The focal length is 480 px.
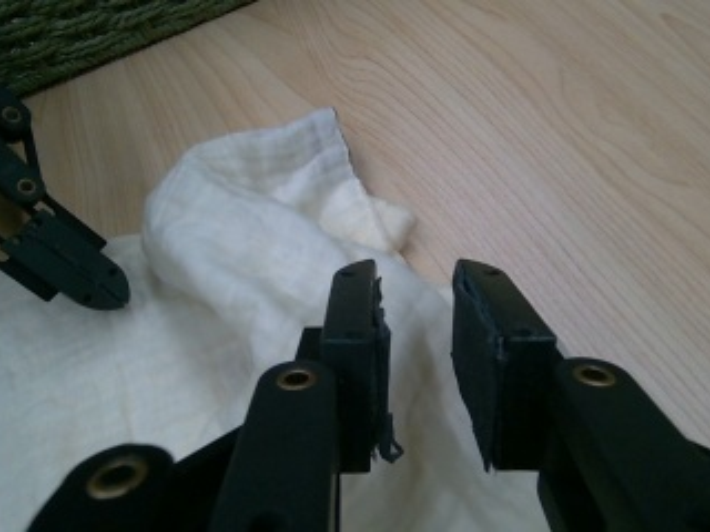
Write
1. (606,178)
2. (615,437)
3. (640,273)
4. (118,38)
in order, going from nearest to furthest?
1. (615,437)
2. (640,273)
3. (606,178)
4. (118,38)

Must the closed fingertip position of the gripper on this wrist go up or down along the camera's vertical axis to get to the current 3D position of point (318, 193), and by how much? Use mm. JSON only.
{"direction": "up", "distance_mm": 34}

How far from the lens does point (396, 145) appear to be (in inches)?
8.12

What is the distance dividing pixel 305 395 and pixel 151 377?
0.410ft

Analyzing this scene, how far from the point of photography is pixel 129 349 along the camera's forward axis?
177 millimetres

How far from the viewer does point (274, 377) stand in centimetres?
6.9

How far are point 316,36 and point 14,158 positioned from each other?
0.502 ft

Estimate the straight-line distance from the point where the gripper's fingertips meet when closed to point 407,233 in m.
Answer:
0.073

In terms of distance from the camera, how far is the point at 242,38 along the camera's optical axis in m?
0.257

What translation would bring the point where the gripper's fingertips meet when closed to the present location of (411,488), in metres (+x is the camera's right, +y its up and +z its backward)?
(0.003, -0.059, -0.029)

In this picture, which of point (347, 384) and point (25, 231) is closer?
point (347, 384)

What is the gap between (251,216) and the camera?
171 mm

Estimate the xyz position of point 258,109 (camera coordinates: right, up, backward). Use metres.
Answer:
(-0.045, 0.074, -0.229)

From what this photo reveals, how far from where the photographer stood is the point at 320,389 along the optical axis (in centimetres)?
6.6

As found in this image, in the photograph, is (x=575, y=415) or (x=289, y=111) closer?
(x=575, y=415)

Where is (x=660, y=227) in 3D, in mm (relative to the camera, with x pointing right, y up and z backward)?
(111, 14, -171)

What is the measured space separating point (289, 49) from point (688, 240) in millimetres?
200

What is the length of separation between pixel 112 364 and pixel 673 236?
206mm

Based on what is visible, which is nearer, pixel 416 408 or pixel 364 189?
pixel 416 408

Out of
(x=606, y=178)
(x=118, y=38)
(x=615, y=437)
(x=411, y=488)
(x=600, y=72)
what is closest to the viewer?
(x=615, y=437)

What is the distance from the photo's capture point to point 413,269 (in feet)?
0.574

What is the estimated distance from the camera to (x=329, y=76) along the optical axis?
23.3 cm

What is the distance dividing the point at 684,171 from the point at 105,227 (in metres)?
0.235

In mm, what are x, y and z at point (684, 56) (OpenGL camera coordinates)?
(148, 94, -209)

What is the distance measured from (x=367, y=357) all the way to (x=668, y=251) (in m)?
0.145

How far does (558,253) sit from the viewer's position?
0.171 metres

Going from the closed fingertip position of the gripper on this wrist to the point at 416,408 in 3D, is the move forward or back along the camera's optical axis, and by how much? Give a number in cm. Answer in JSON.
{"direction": "forward", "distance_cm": 3.7}
